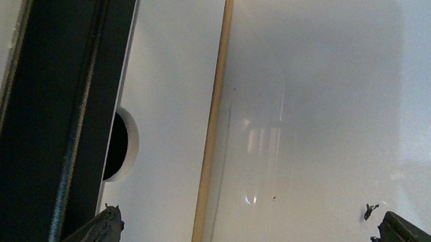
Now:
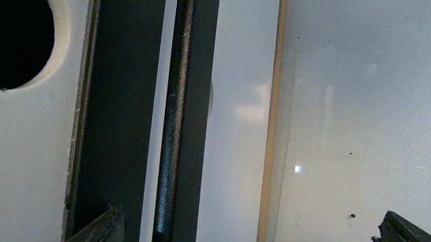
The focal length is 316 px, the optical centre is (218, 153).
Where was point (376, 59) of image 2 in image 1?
[298, 113]
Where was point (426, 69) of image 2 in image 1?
[338, 126]
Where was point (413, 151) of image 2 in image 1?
[326, 198]
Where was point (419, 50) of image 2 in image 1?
[333, 109]
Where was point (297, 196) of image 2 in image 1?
[227, 236]
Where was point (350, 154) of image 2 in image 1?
[274, 198]
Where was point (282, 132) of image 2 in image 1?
[217, 175]
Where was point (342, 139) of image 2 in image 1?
[268, 184]
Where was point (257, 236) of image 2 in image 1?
out of view
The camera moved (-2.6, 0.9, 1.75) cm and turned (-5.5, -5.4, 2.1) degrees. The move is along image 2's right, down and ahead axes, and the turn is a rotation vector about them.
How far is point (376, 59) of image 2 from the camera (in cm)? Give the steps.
Match in image 1: (298, 113)
Lens distortion: small
With the camera's turn undone = (298, 113) rotated by (5.5, 5.4, -2.1) degrees = (330, 76)
Disparity in x = 330 - 376 = -46 px
Pixels from centre = 330 - 218 = 112 px
Depth = (focal length · move right - pixels from centre · move ahead) / disparity = (316 · (-2.6) - 112 · 1.75) / (-46) = (-821.6 - 196) / (-46) = -1017.6 / (-46) = 22.1 cm
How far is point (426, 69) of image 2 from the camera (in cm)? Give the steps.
Match in image 1: (338, 126)
Lens distortion: small
With the camera's turn undone = (338, 126) rotated by (5.5, 5.4, -2.1) degrees = (374, 88)
Disparity in x = 374 - 426 = -52 px
Pixels from centre = 374 - 218 = 156 px
Depth = (focal length · move right - pixels from centre · move ahead) / disparity = (316 · (-2.6) - 156 · 1.75) / (-52) = (-821.6 - 273) / (-52) = -1094.6 / (-52) = 21.0 cm
